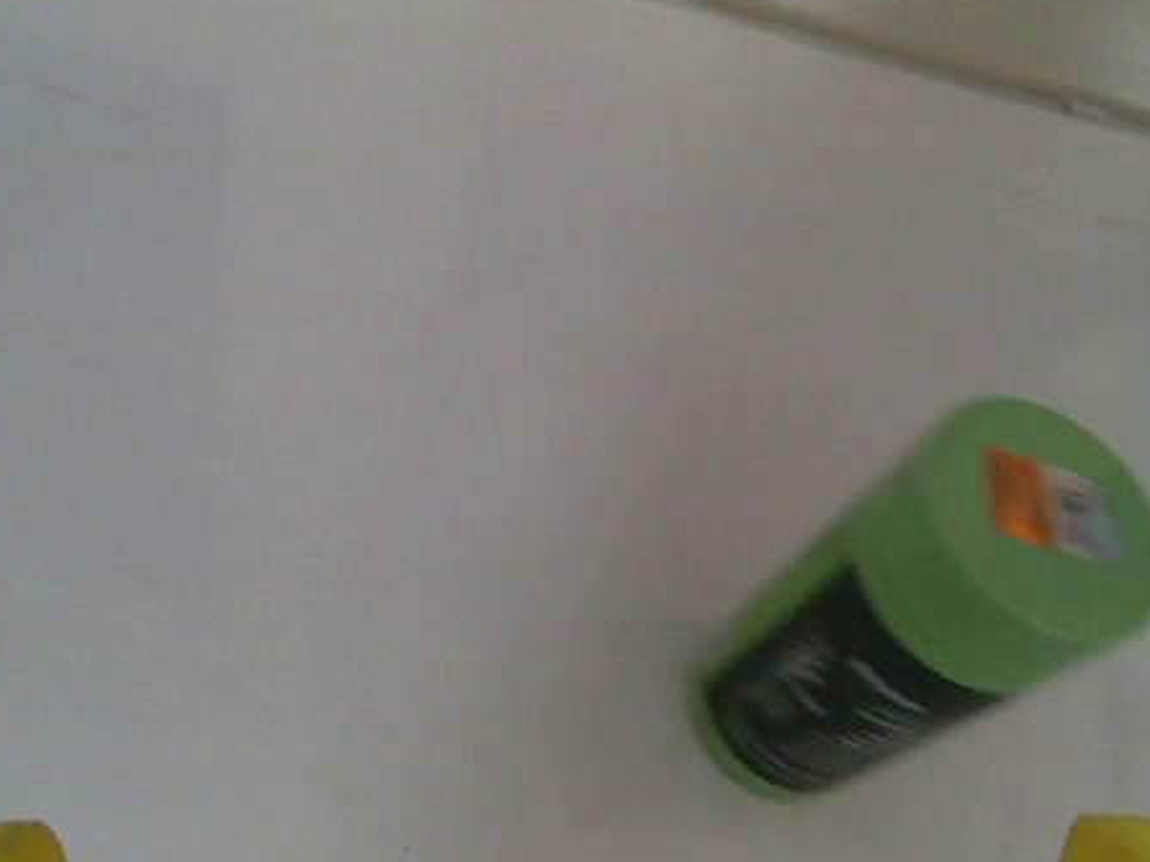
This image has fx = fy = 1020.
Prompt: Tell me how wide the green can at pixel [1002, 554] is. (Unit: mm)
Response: 44 mm

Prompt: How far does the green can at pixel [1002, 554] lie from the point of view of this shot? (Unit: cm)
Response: 16.6 cm

